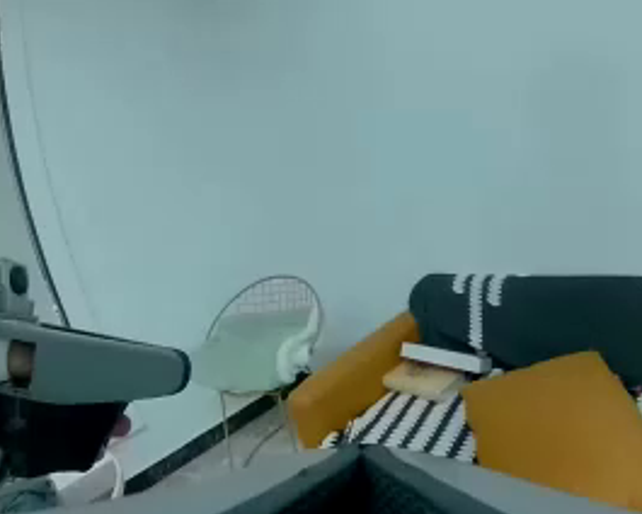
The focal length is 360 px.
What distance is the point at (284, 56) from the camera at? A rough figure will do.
148 cm.

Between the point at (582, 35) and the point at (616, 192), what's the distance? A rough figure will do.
43 cm.

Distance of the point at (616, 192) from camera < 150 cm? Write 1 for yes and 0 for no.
1

